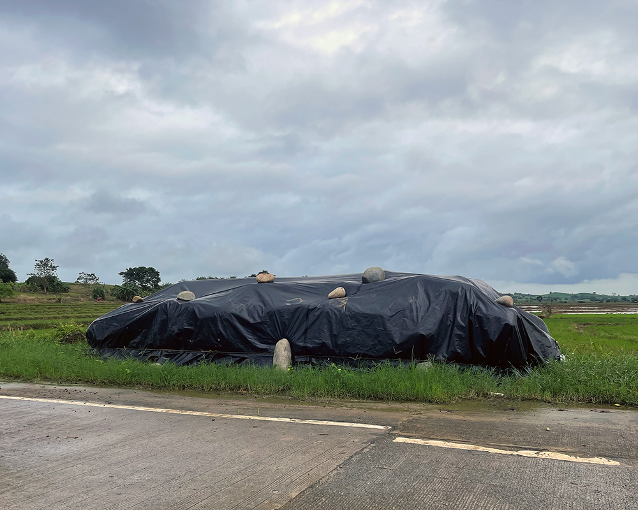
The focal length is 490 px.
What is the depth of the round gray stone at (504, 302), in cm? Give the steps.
Edge pixels: (495, 299), (513, 305)
True size ~ 35.3 cm
Apparent size = sqrt((513 - 495)**2 + (305 - 299)**2) = 19 px
Distance = focal length * true size / apparent size = 490 * 35.3 / 19 = 910.4 cm
